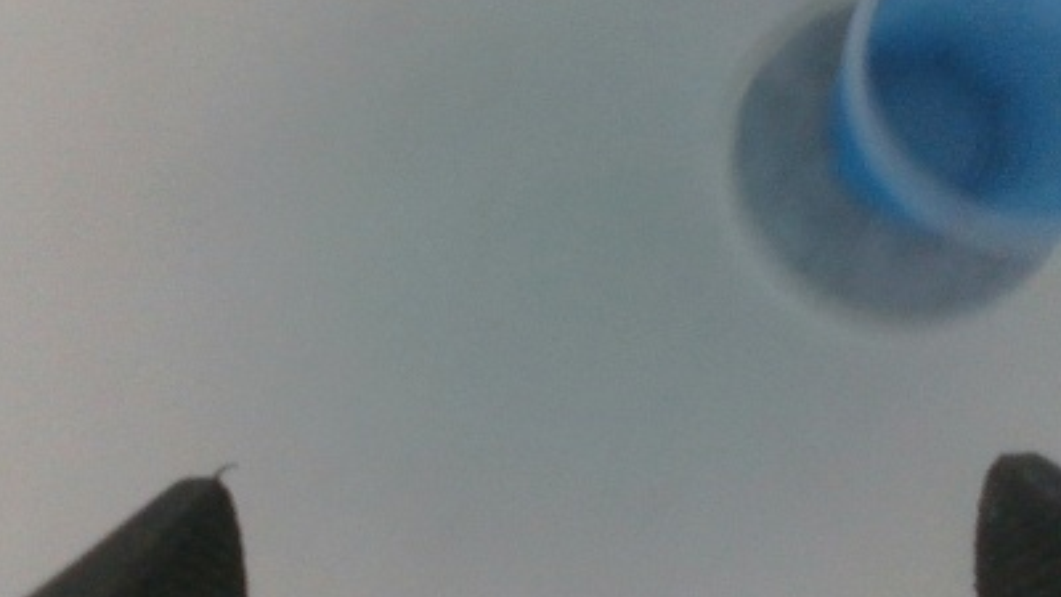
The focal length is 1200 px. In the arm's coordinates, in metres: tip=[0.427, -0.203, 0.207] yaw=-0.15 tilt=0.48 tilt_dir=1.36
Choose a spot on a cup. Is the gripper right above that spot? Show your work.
Cup: at (1006, 136)
Going straight down, the gripper lands at: (577, 431)
Offset right in the picture: about 0.111 m
Offset up in the picture: about 0.070 m
Picture right, in the arm's axes = (cos(yaw), sin(yaw)) = (cos(-0.15), sin(-0.15)) = (0.989, -0.149)
Picture up, in the arm's axes = (-sin(yaw), cos(yaw)) = (0.149, 0.989)
Move = offset right * picture right + offset up * picture up = 0.111 * (0.989, -0.149) + 0.070 * (0.149, 0.989) = (0.120, 0.053) m
Goal = tip + move = (0.427, -0.203) + (0.120, 0.053) = (0.547, -0.150) m
Length of the move = sqrt(0.120^2 + 0.053^2) = 0.131 m
Lined up (within 0.02 m)? 0.131 >= 0.02, so no
